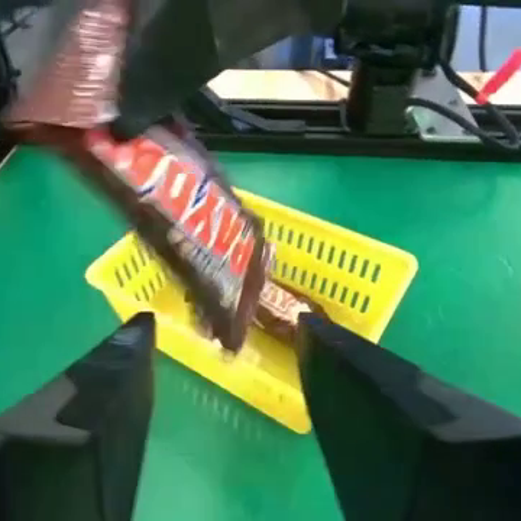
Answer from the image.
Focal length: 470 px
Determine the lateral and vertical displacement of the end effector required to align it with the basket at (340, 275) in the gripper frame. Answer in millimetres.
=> right 76 mm and down 50 mm
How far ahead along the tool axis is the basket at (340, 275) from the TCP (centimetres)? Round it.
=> approx. 16 cm
